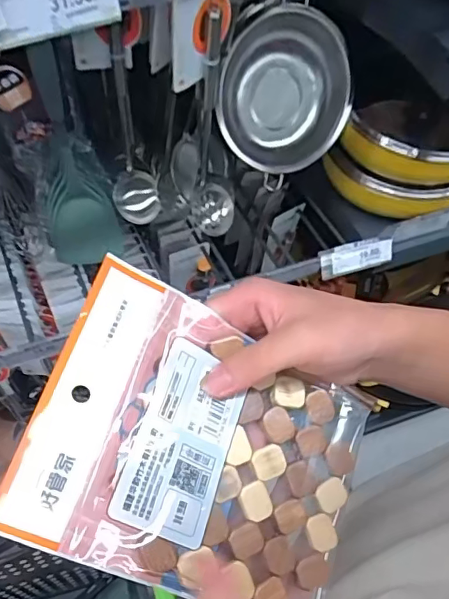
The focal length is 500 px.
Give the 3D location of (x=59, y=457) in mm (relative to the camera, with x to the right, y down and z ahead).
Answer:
(-80, 76, 223)

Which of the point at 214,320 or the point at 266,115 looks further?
the point at 266,115

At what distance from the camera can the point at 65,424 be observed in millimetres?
231

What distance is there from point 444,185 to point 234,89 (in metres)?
0.348

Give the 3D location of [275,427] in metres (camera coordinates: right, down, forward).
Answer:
(0.030, 0.078, 0.286)

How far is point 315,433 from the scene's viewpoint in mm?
297

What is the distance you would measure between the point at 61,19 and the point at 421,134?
650 mm

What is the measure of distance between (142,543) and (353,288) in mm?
1049

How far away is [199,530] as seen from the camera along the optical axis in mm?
233

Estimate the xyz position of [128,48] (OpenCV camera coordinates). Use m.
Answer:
(-0.121, -0.278, 0.718)

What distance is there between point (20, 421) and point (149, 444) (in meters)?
0.891

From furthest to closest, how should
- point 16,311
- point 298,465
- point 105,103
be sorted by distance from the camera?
point 105,103, point 16,311, point 298,465

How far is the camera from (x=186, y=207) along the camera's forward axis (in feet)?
2.848

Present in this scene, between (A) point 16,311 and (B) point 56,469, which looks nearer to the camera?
(B) point 56,469

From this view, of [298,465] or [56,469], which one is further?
[298,465]

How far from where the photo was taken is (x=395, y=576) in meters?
0.277

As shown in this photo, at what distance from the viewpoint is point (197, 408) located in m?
0.264

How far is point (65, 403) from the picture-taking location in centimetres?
23.6

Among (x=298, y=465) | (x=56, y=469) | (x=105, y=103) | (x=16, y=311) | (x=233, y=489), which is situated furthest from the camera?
(x=105, y=103)

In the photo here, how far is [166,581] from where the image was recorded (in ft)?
0.703

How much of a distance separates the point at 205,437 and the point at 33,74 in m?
0.516

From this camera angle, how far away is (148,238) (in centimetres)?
95.3

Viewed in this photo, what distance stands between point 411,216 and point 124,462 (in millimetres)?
757
